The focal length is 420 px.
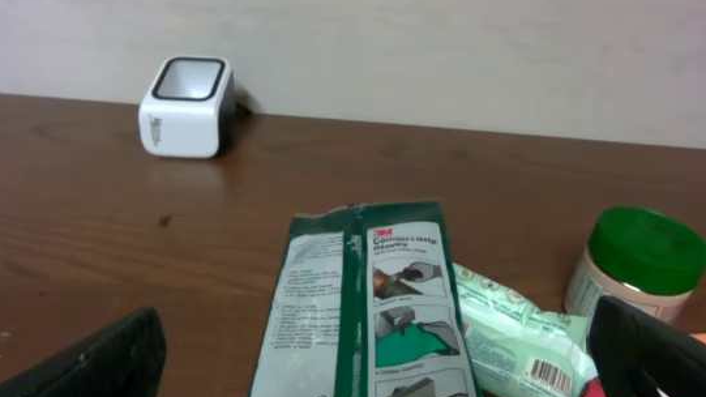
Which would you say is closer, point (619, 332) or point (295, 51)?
point (619, 332)

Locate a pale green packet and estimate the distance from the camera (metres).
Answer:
[530, 345], 0.266 metres

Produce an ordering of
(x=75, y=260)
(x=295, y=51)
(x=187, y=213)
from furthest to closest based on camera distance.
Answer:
(x=295, y=51) > (x=187, y=213) > (x=75, y=260)

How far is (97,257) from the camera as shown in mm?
353

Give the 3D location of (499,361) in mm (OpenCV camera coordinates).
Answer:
(91, 100, 261)

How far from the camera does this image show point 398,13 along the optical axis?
1.713ft

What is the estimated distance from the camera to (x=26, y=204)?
410 millimetres

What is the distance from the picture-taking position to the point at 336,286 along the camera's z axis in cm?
31.0

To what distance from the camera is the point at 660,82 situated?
0.537m

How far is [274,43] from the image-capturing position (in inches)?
22.03

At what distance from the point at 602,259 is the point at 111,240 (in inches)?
15.14

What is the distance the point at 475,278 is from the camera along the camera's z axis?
30.2cm

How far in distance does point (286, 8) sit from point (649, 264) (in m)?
0.479

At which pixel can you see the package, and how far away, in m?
(363, 311), 0.286 m

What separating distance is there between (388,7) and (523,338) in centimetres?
41.8

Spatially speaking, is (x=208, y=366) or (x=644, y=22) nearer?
(x=208, y=366)

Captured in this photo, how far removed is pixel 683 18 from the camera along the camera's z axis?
0.493 meters

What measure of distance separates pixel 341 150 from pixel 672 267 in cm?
36.7

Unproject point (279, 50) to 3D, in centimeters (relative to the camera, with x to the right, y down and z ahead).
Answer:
(-9.7, -19.9, 56.4)
